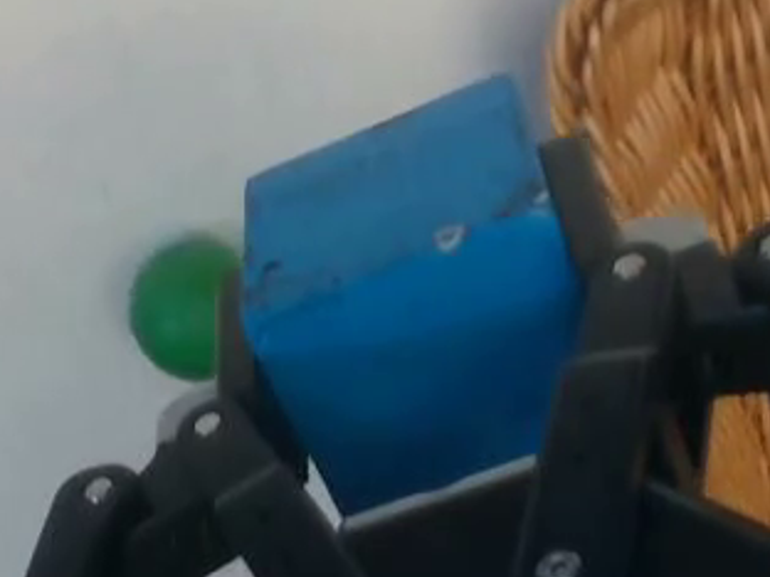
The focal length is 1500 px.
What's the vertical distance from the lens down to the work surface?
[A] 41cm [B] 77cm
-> A
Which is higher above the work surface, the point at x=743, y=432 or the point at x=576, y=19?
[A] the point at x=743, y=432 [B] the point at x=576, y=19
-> B
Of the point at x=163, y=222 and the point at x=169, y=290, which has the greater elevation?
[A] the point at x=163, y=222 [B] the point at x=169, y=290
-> B
